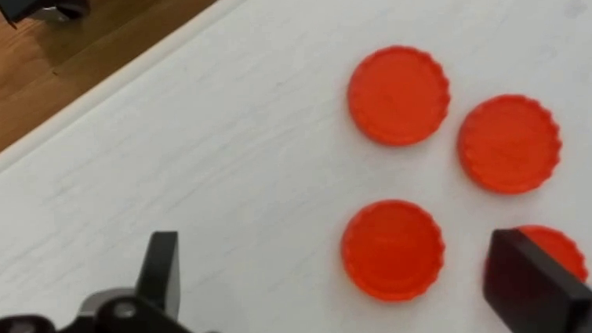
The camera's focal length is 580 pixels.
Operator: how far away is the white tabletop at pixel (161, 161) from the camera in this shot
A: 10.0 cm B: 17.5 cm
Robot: B
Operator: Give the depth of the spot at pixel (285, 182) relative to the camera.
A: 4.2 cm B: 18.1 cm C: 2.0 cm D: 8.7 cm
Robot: B
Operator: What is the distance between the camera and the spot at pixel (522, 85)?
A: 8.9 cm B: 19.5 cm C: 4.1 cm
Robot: B
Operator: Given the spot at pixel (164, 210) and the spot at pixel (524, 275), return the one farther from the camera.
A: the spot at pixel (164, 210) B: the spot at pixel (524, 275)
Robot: A
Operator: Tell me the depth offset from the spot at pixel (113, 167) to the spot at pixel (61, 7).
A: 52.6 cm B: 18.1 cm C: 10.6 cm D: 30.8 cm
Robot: A
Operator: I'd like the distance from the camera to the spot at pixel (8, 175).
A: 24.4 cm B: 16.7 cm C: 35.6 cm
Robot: B
